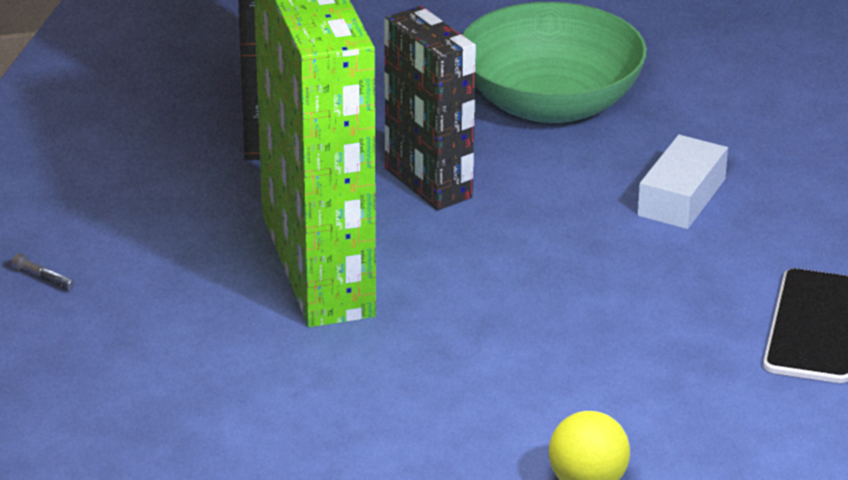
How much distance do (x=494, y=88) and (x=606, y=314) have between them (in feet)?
1.063

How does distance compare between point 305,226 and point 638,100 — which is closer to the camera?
point 305,226

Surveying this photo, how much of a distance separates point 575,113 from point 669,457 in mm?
504

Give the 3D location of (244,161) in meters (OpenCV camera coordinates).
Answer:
(-0.177, -0.077, 2.546)

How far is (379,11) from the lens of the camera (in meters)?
2.798

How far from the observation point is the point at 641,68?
2.594 metres

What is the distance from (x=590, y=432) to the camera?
2089 millimetres

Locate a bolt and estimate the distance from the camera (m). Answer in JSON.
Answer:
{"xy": [40, 271], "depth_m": 2.368}

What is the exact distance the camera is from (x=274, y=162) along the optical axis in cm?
235.9

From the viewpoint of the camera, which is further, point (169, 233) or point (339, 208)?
point (169, 233)

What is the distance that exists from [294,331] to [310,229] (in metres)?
0.107

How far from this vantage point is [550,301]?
2351 mm

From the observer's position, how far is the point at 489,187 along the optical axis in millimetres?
2509

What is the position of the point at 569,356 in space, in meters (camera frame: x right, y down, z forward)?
(0.128, 0.103, 2.282)

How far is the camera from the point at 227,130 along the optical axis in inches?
102.11

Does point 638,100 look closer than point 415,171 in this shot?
No

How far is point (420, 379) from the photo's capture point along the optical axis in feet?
7.391

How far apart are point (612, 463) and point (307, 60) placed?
42.1 cm

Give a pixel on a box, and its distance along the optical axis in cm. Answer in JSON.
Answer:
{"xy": [319, 153], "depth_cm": 221.6}
